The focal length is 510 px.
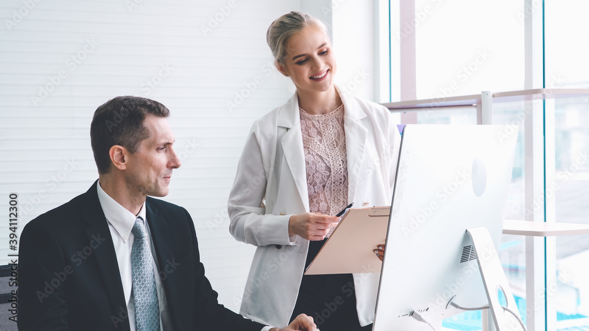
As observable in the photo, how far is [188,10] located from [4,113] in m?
1.28

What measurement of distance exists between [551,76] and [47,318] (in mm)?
2288

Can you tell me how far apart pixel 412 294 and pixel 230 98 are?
2664mm

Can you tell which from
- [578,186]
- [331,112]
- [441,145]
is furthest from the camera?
[578,186]

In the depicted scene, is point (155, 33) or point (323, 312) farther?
point (155, 33)

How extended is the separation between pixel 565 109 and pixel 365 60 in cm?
134

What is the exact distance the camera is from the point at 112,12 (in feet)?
10.4

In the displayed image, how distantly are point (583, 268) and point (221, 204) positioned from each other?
216cm

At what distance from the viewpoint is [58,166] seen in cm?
306

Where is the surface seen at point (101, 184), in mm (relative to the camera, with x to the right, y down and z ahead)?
(-565, 56, 1482)

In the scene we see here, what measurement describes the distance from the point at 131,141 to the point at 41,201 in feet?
6.27

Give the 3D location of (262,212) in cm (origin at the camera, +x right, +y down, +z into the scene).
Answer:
(-11, 17, 180)

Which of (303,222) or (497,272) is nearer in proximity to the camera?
(497,272)

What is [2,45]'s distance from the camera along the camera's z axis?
2.94m

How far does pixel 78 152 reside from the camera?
10.2 ft

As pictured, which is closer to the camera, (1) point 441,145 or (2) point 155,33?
(1) point 441,145

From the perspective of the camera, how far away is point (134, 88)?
322cm

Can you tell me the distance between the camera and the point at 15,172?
9.80ft

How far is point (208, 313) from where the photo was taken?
62.9 inches

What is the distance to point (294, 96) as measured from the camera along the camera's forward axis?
183 cm

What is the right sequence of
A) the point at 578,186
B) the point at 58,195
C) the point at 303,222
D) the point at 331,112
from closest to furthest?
the point at 303,222 < the point at 331,112 < the point at 578,186 < the point at 58,195

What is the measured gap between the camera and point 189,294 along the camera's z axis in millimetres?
1546

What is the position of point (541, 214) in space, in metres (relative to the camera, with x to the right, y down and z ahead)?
(1.18, 0.23, 2.41)
